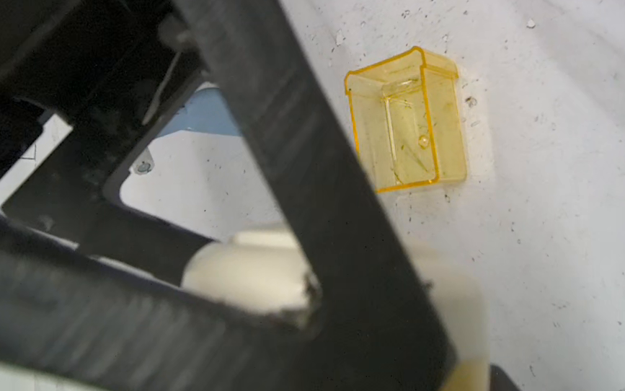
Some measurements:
Q1. is the camera less than 6 centimetres away from the spot at pixel x=122, y=110
A1. no

Q2. Please report the distance between the lens and the spot at pixel x=530, y=191. I need it in cm.
A2. 21.0 centimetres

Q3. Which is nearer in depth, the spot at pixel x=603, y=170 or the spot at pixel x=472, y=67?
A3. the spot at pixel x=603, y=170

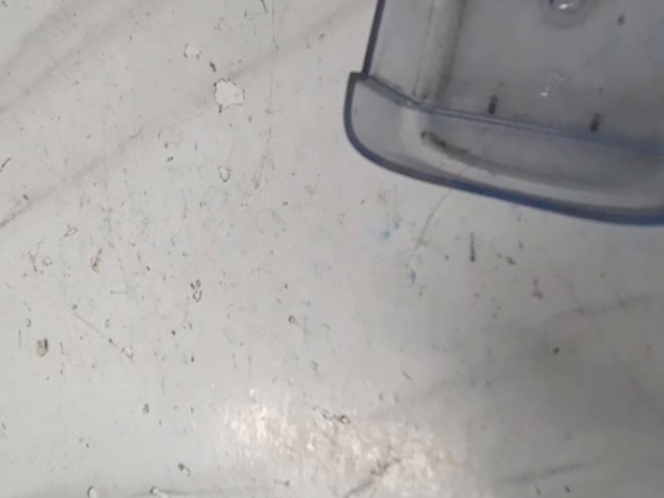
Q4. is the camera less than 37 centimetres away from the spot at pixel x=75, y=360
A4. yes

Q5. Please report the distance between the lens and the spot at pixel x=2, y=496. I need it in cm.
A5. 20.6 centimetres

Q6. Which is nearer in depth, the spot at pixel x=381, y=337 or the spot at pixel x=191, y=472?
A6. the spot at pixel x=381, y=337

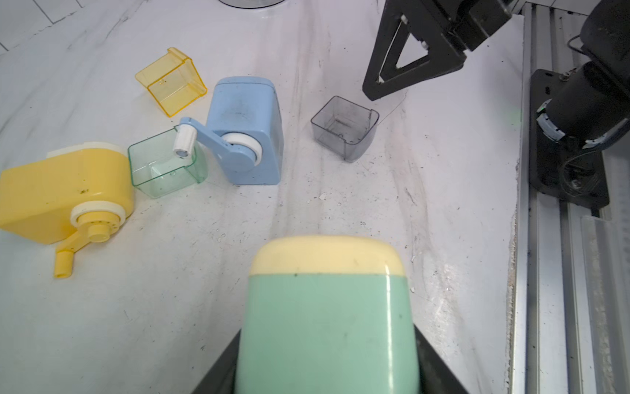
Q7. is the camera less than 20 centimetres away from the bench at pixel x=354, y=209
A7. no

Q8. Please report the distance between the lens and the pencil sharpener at pixel x=329, y=323. I need it in cm.
A8. 6.5 centimetres

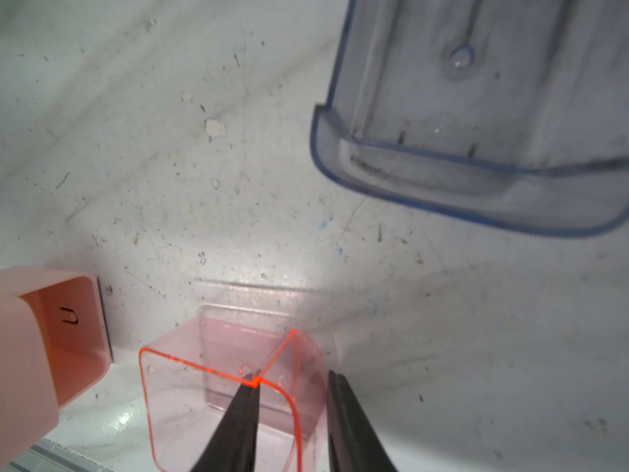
Q9. is the camera less than 4 centimetres away from the spot at pixel x=327, y=97
A9. no

Q10. Please report the distance between the lens and the spot at pixel x=383, y=347. I need it in cm.
A10. 9.6 centimetres

